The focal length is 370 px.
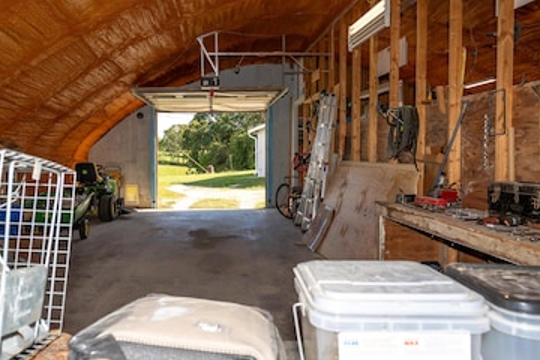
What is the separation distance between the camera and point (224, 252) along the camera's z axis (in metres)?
5.67

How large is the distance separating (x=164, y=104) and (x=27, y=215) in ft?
16.8

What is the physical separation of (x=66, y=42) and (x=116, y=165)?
634 centimetres

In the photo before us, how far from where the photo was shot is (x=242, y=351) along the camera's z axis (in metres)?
0.78

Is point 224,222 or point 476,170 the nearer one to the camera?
point 476,170

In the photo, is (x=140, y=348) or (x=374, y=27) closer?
(x=140, y=348)

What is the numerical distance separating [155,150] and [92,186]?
2840mm

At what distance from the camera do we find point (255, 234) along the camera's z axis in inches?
274

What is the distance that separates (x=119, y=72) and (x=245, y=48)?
3.29m

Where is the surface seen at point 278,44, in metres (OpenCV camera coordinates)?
(0.14, -3.30, 8.84)

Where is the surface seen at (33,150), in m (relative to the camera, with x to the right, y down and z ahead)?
(-4.47, -0.55, 6.44)

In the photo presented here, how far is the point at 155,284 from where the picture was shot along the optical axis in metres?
4.23

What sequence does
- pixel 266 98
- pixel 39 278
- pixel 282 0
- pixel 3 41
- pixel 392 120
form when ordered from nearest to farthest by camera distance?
pixel 39 278 → pixel 3 41 → pixel 392 120 → pixel 282 0 → pixel 266 98

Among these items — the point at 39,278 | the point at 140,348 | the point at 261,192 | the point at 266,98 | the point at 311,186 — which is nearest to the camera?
the point at 140,348

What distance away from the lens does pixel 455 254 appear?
3612 millimetres

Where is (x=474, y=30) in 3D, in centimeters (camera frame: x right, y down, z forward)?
(333, -251, 651)

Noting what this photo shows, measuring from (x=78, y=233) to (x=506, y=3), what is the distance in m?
6.86

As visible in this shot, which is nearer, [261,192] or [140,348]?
[140,348]

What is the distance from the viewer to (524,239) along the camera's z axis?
7.27 ft

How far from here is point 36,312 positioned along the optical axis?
1.02 metres

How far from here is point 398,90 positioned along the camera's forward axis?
4798mm

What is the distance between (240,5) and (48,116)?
3809 mm

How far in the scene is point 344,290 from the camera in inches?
36.4
